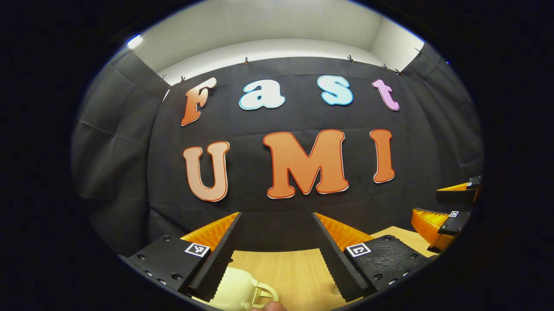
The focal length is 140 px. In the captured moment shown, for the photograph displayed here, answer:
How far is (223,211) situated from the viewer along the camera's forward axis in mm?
598

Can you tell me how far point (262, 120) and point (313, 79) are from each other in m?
0.415

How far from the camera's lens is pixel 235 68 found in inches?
28.44

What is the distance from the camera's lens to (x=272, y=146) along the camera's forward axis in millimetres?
603

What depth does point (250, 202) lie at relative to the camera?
590 mm

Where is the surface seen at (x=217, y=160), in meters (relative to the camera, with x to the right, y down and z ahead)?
(-0.288, 0.015, 0.635)

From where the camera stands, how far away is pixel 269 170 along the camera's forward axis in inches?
24.05

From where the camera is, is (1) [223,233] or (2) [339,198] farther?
(2) [339,198]

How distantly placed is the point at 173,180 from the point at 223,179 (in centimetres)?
35.3

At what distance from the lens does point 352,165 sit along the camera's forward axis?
0.579 m

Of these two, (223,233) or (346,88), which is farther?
(346,88)

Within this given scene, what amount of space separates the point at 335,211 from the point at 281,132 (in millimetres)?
495

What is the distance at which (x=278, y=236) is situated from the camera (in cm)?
59.2

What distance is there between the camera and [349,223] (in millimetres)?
554

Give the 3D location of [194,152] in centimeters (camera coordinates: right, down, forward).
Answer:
(-44.3, -3.4, 65.4)

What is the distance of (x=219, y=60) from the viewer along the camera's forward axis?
32.68 inches

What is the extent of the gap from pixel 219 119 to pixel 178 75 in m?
0.964

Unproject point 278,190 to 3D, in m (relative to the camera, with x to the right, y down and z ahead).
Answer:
(0.006, 0.161, 0.585)

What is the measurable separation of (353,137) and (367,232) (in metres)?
0.573

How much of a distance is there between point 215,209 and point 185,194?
216 mm
